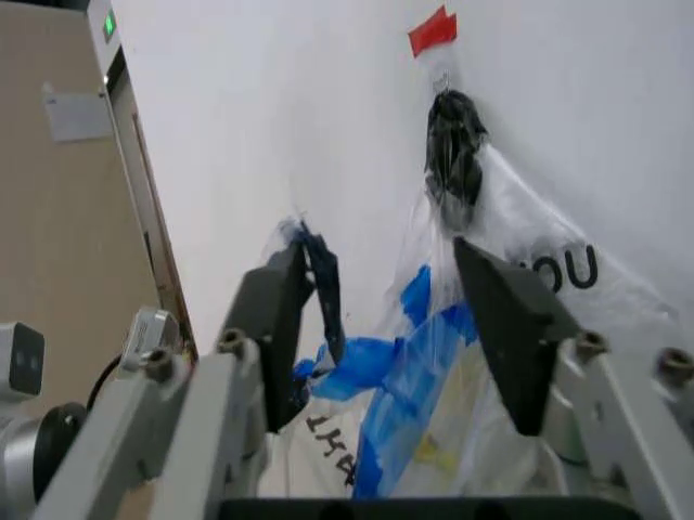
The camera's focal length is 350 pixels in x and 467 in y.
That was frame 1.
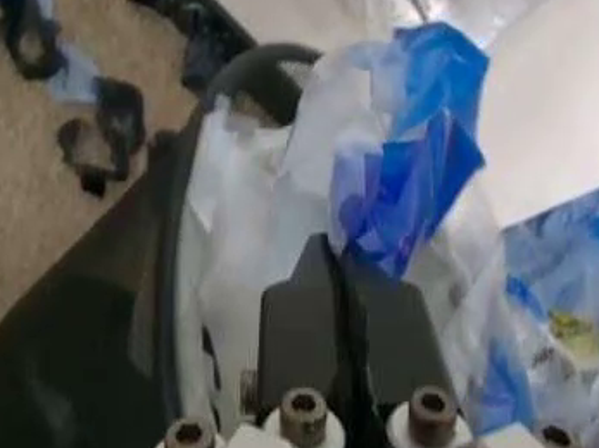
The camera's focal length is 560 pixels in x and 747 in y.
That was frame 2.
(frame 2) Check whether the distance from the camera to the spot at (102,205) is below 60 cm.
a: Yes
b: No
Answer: a
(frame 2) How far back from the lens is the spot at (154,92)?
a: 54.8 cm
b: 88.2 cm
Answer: a
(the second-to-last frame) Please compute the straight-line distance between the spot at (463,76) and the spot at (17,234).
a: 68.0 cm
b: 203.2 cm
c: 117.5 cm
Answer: b
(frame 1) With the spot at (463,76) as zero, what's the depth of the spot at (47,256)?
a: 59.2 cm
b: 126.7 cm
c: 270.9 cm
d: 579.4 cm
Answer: b
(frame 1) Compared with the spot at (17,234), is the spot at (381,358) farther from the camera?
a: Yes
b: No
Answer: b
